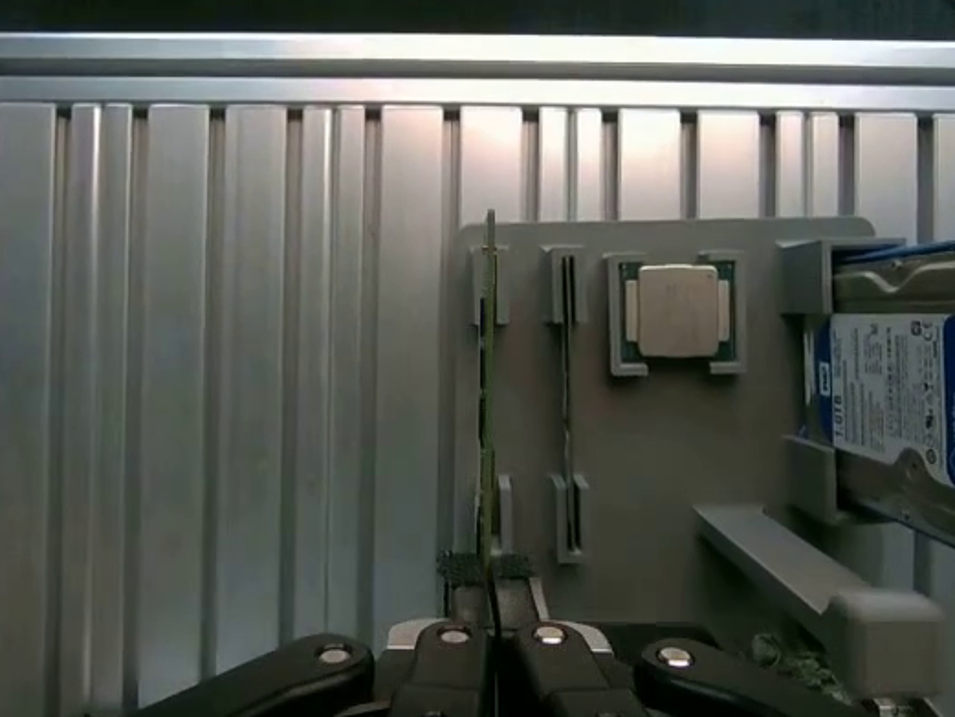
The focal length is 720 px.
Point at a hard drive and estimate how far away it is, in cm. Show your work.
Location: (921, 367)
Edges: (921, 248), (921, 530)
Size in the image = 530 − 248 = 282 px
True size ≈ 10.3 cm
Depth = focal length × true size ÷ size in the image = 720 × 10.3 ÷ 282 = 26.3 cm
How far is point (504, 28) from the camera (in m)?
1.214
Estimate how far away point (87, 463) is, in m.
0.363
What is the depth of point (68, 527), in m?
0.363
